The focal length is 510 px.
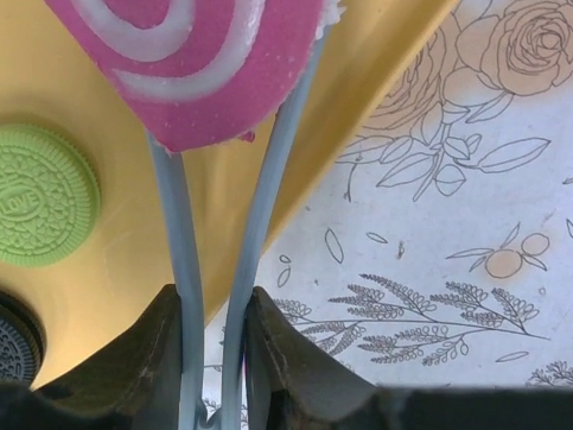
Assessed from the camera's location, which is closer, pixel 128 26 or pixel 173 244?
pixel 128 26

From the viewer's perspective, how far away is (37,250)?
0.15 m

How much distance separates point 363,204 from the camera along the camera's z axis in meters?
0.16

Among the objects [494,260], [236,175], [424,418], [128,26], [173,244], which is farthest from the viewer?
[494,260]

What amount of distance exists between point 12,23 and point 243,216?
85 mm

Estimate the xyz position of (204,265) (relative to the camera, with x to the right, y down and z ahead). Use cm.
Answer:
(-2.7, 1.6, 16.5)

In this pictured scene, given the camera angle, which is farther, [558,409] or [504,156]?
[504,156]

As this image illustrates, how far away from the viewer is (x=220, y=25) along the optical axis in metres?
0.09

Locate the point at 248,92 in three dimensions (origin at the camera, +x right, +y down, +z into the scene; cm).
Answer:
(-0.7, -2.3, 9.7)

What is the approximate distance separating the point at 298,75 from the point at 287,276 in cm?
8.7

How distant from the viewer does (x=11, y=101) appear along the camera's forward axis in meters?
0.14

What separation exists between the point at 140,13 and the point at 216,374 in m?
0.14

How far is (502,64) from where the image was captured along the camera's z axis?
15.1 cm

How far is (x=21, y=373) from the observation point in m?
0.16

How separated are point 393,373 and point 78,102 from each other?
0.464ft

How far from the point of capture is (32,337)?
16.2cm

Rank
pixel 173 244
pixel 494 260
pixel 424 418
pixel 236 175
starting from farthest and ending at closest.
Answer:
1. pixel 494 260
2. pixel 236 175
3. pixel 173 244
4. pixel 424 418

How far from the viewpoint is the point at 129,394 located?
0.07m

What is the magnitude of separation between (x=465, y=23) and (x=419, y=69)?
0.02m

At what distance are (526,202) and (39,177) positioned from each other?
147 millimetres

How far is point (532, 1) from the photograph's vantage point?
0.15 metres

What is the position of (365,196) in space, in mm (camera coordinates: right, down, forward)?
(24, -6, 163)

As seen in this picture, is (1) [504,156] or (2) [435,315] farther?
(2) [435,315]
